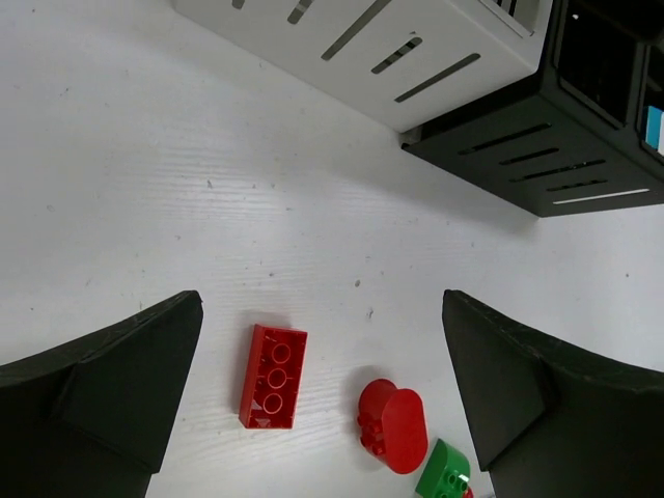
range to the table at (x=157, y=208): 25.1 cm.
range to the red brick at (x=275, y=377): 26.5 cm.
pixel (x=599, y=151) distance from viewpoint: 27.2 cm.
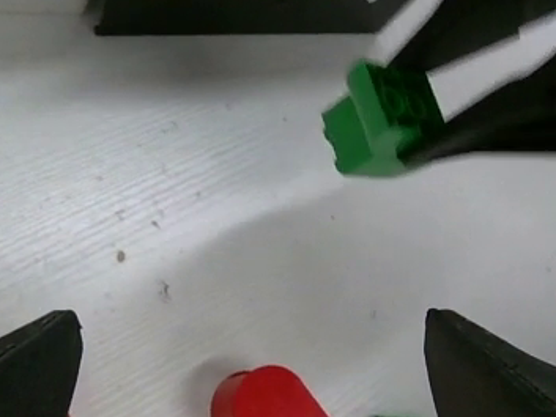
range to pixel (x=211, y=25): 35.1 cm.
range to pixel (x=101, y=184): 30.4 cm.
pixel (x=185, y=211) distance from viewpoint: 31.9 cm.
